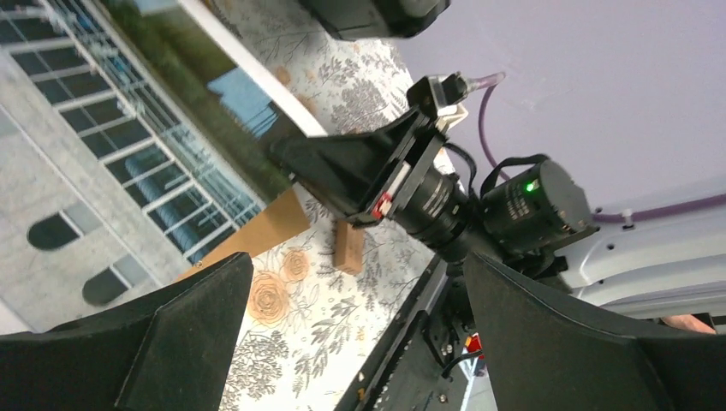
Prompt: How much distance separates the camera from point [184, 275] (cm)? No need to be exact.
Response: 22 centimeters

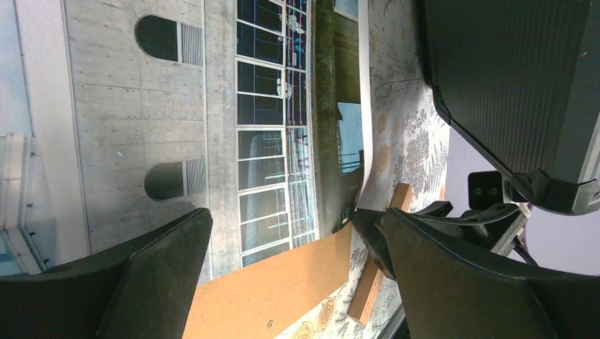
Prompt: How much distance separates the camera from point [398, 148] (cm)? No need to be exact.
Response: 37 centimeters

